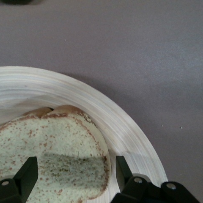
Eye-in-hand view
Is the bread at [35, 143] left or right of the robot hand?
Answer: left
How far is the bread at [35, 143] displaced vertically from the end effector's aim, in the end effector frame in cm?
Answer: 2.1 up
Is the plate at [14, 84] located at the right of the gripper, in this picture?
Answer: no
